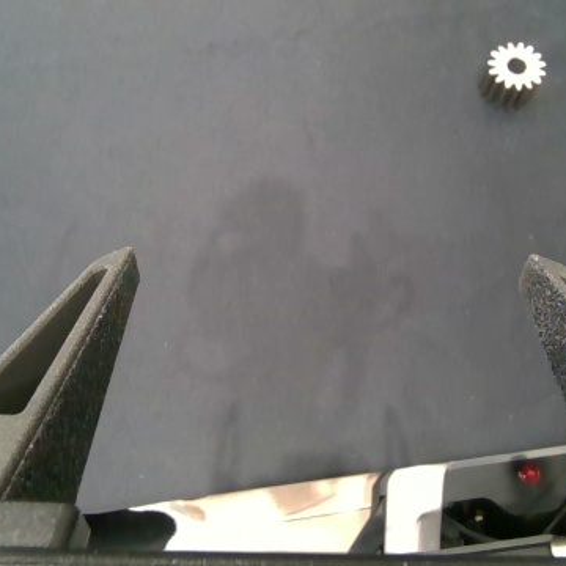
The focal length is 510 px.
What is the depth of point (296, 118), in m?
0.406
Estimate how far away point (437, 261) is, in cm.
37.2
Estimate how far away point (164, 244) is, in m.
0.380
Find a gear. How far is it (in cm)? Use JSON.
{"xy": [513, 73], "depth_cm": 38.3}
